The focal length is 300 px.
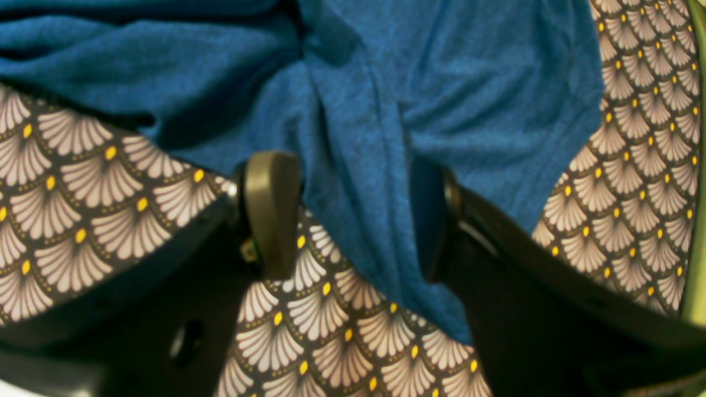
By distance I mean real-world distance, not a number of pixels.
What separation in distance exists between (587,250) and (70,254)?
0.915 feet

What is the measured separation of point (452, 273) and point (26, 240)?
0.178 m

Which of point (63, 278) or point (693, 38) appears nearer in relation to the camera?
point (63, 278)

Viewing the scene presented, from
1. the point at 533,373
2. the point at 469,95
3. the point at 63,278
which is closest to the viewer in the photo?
the point at 533,373

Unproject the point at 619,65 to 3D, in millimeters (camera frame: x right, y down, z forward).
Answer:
(183, -92, 206)

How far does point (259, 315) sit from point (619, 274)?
22.1 centimetres

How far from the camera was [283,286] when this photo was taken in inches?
5.98

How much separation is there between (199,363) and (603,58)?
11.00 inches

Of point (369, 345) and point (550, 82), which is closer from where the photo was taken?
point (369, 345)

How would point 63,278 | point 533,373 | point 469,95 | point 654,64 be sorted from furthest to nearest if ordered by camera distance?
point 654,64 > point 469,95 > point 63,278 > point 533,373

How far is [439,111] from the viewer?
0.166 m

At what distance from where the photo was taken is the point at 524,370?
65 millimetres

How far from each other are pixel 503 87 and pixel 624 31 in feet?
0.396

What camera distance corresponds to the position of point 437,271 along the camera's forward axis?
91 millimetres

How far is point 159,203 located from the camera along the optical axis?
143 millimetres

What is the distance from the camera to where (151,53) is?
128 mm

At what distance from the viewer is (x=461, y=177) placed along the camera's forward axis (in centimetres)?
17.2

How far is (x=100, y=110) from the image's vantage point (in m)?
0.133

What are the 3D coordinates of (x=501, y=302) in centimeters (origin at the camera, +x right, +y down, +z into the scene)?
(3.4, 2.4, 6.9)

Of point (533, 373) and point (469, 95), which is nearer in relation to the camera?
point (533, 373)

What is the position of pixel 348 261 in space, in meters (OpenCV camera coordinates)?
(-0.002, 0.033, 0.158)

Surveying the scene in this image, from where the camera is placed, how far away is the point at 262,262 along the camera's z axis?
89 millimetres

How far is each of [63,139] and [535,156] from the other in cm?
24.8
